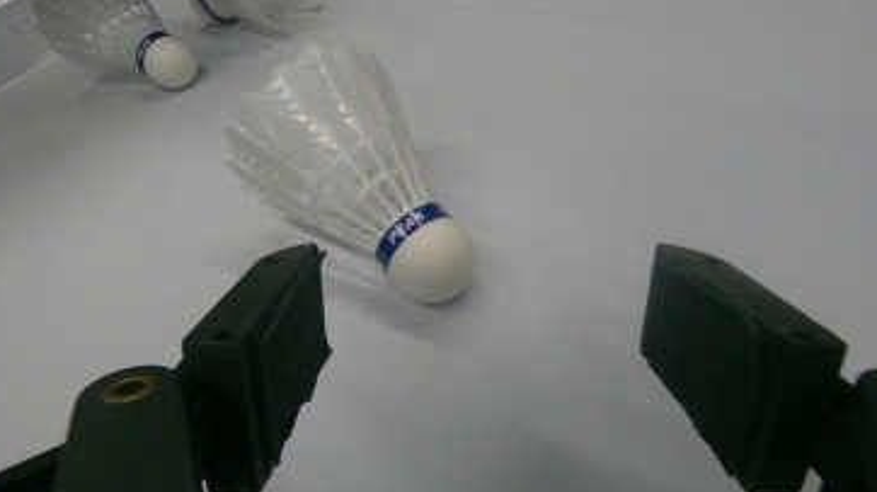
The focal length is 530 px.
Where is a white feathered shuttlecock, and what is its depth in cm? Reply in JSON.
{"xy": [323, 158], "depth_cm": 15.4}
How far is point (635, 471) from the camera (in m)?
0.12
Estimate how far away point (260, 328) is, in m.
0.07
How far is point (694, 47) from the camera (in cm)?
22.9
